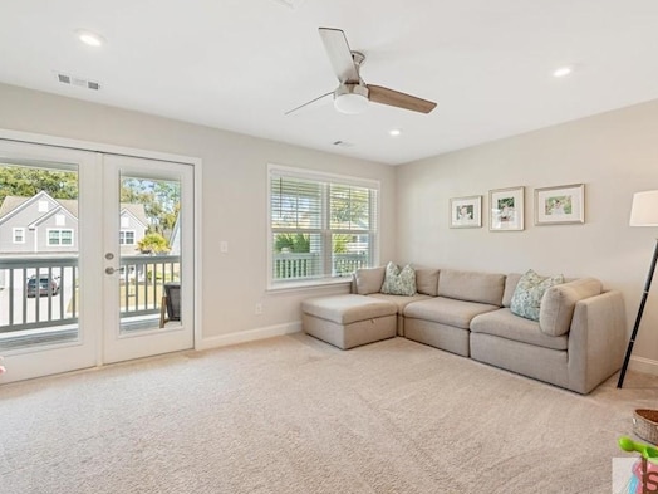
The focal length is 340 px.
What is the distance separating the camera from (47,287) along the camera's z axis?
119 inches

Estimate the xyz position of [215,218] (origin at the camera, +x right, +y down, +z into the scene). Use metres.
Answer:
(-1.24, -0.32, 3.78)

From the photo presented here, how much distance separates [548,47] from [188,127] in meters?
3.23

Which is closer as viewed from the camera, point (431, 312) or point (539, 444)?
point (539, 444)

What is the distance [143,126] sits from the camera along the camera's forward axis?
132 inches

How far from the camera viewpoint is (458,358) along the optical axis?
3.36 meters

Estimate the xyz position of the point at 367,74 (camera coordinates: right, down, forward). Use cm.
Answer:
(29, -128, 251)

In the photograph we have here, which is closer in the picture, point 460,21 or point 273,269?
point 460,21

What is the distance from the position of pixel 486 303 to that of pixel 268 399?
8.83 feet

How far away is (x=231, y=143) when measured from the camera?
12.8 feet

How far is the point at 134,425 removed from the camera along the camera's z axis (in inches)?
87.9

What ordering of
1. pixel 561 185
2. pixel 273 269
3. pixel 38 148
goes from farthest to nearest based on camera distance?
pixel 273 269, pixel 561 185, pixel 38 148

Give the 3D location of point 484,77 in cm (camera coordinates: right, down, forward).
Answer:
(117, -128, 251)

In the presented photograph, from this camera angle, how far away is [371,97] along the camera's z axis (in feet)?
7.19

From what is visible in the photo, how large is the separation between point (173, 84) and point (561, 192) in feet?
12.4

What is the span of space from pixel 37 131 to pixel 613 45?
428cm

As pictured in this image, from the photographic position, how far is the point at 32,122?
2.87 metres

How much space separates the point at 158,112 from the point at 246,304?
2198 mm

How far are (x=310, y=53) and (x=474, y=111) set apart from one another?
1.77 meters

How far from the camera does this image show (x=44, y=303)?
9.93 ft

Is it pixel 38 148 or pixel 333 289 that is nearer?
pixel 38 148

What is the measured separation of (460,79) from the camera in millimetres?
2563

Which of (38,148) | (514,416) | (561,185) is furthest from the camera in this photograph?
(561,185)
